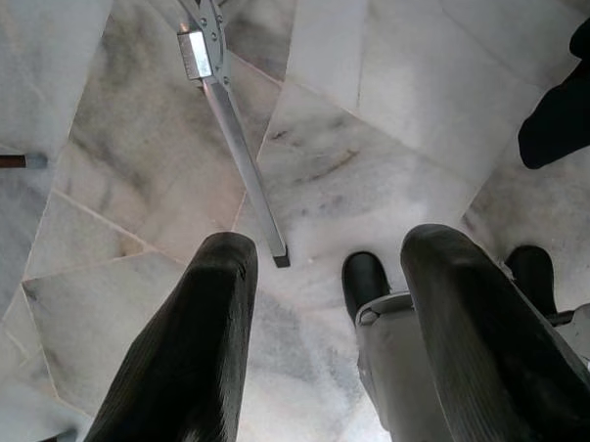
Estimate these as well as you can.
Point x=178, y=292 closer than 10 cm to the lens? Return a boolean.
true
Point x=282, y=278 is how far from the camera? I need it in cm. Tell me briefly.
The z-distance from the camera to point x=282, y=278 is 64.3 cm.
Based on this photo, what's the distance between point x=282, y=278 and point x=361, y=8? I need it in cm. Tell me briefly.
Straight-line distance, point x=282, y=278 to point x=361, y=8: 45.3 cm.
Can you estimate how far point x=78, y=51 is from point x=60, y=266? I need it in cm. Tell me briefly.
From point x=60, y=266 to point x=78, y=51 it is 36.2 cm.
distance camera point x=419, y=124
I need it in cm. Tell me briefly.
In camera coordinates, point x=419, y=124 has a depth of 62.4 cm.
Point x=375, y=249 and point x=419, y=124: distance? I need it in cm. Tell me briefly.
The vector from point x=375, y=249 to point x=419, y=124 has a length of 21.2 cm.
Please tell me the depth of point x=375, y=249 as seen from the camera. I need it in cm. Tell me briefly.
Along the camera's viewing axis, point x=375, y=249 is 63.1 cm out.
